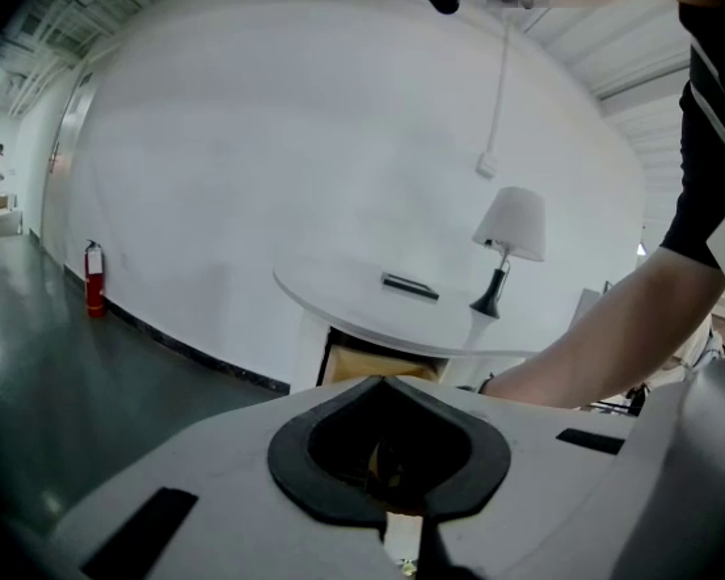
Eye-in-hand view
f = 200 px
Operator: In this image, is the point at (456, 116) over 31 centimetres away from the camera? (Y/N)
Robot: Y
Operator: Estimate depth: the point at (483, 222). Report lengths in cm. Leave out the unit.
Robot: 48.8
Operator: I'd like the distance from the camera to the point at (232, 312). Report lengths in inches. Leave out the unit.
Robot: 32.7
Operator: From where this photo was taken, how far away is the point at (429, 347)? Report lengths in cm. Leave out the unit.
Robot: 22.1
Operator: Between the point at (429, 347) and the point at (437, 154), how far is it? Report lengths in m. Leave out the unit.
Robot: 0.818
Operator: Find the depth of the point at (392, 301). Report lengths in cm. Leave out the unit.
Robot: 36.9
